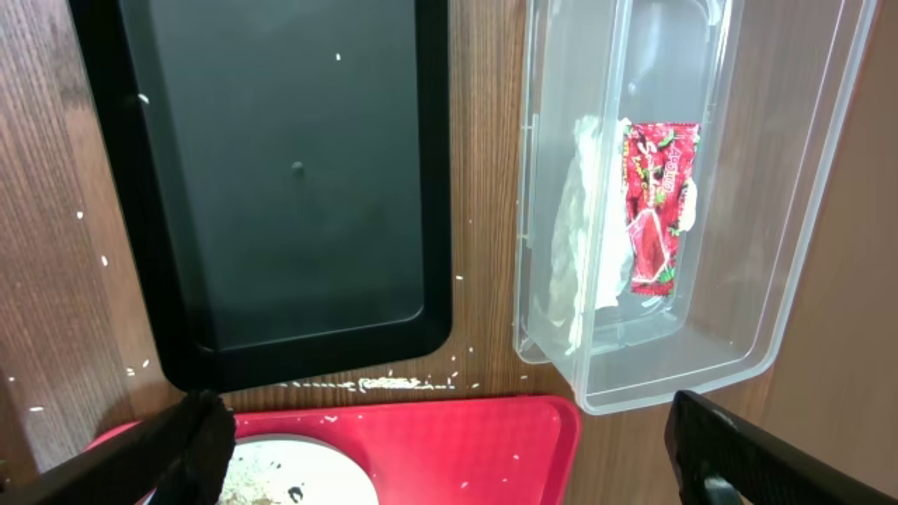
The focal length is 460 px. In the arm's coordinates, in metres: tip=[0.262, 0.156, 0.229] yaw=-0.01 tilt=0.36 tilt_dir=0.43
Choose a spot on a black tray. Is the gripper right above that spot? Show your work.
Black tray: pixel (275, 133)
Where the gripper would land: (335, 203)
Offset right in the picture ~ -0.034 m
Offset up in the picture ~ 0.047 m
Picture right, in the arm's axes = (cos(yaw), sin(yaw)) = (cos(-0.01), sin(-0.01)) = (1.000, -0.010)
Picture up, in the arm's axes = (-sin(yaw), cos(yaw)) = (0.010, 1.000)
Move = offset right * picture right + offset up * picture up = -0.034 * (1.000, -0.010) + 0.047 * (0.010, 1.000) = (-0.034, 0.047) m
Target = tip + move = (0.262, 0.156) + (-0.034, 0.047) = (0.228, 0.203) m
Length of the move = sqrt((-0.034)**2 + 0.047**2) = 0.058 m
Lined up (within 0.02 m)? 0.058 >= 0.02, so no
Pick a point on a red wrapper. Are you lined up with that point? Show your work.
Red wrapper: pixel (660, 142)
Where the gripper would land: (335, 203)
Offset right in the picture ~ 0.233 m
Offset up in the picture ~ 0.040 m
Picture right, in the arm's axes = (cos(yaw), sin(yaw)) = (cos(-0.01), sin(-0.01)) = (1.000, -0.010)
Picture up, in the arm's axes = (-sin(yaw), cos(yaw)) = (0.010, 1.000)
Move = offset right * picture right + offset up * picture up = 0.233 * (1.000, -0.010) + 0.040 * (0.010, 1.000) = (0.233, 0.038) m
Target = tip + move = (0.262, 0.156) + (0.233, 0.038) = (0.495, 0.194) m
Length of the move = sqrt(0.233**2 + 0.038**2) = 0.236 m
Lined up (within 0.02 m)? 0.236 >= 0.02, so no
